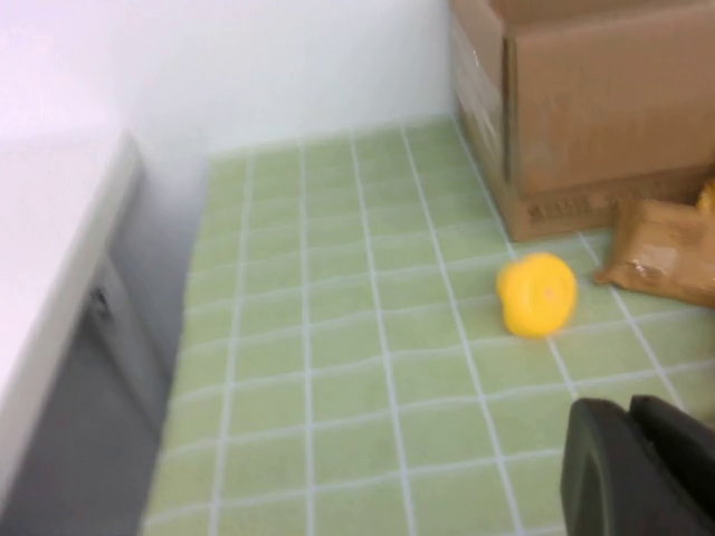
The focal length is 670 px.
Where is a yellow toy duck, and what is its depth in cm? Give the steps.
Position in the image: (536, 293)
Opposite edges: (530, 254), (546, 336)
Apparent size = sqrt((546 - 530)^2 + (336 - 254)^2) = 84 px
Real size ≈ 4.7 cm
Depth = focal length * real size / apparent size = 670 * 4.7 / 84 = 37.5 cm
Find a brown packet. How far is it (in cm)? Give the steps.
Position in the image: (670, 247)
Opposite edges: (654, 295), (675, 203)
Apparent size = sqrt((675 - 654)^2 + (295 - 203)^2) = 94 px
Real size ≈ 5.6 cm
Depth = focal length * real size / apparent size = 670 * 5.6 / 94 = 39.9 cm
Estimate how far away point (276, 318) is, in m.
0.424
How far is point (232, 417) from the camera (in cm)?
36.7
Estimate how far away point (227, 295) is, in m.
0.448
